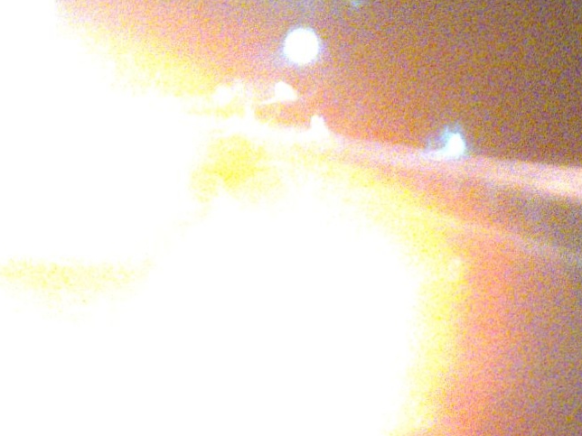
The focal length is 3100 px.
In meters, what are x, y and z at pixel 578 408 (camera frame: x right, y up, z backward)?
(1.50, -0.99, -16.31)

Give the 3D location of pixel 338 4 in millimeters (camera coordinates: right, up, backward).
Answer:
(1152, 5178, -75560)

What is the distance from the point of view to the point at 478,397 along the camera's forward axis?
55.8ft

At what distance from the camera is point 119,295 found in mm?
8263

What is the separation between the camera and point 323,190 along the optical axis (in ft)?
28.3

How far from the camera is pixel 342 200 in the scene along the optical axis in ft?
28.5

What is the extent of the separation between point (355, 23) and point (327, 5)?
806mm

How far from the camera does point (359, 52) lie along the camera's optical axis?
75.7 metres

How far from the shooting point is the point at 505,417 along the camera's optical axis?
15.7 metres

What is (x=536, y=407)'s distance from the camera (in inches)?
640

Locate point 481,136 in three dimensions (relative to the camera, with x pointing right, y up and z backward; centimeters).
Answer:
(279, 119, -4582)

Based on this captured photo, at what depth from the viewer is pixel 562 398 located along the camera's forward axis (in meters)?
16.6

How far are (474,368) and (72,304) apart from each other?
10.7 m

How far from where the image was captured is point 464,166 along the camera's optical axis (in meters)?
45.6
